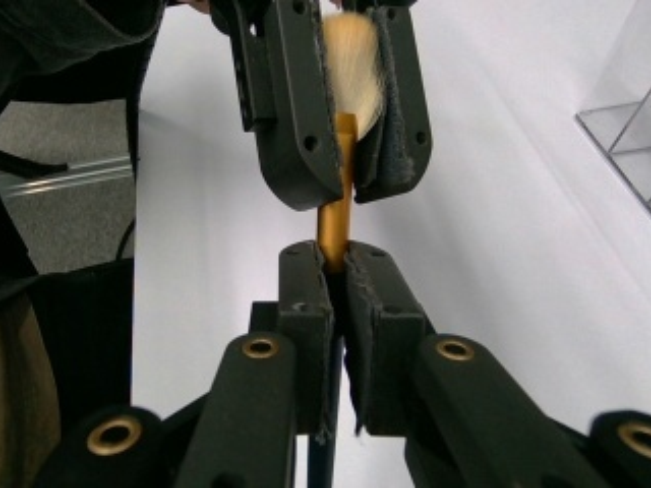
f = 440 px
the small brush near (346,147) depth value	0.094m.
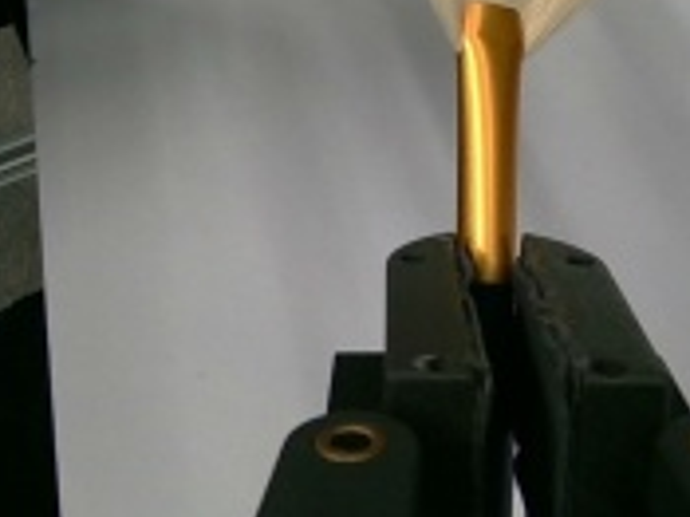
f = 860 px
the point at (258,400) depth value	0.232m.
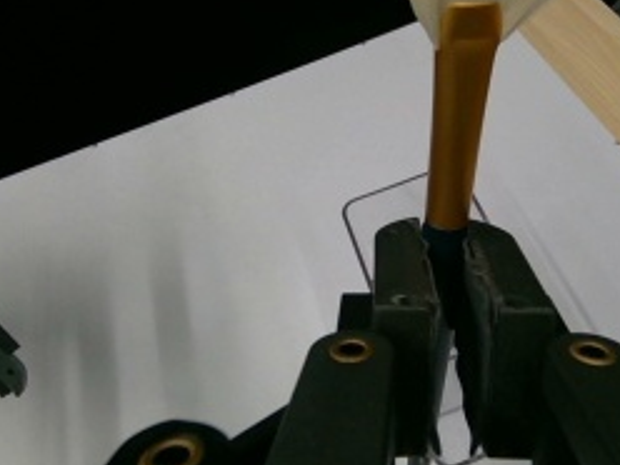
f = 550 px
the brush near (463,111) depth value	0.079m.
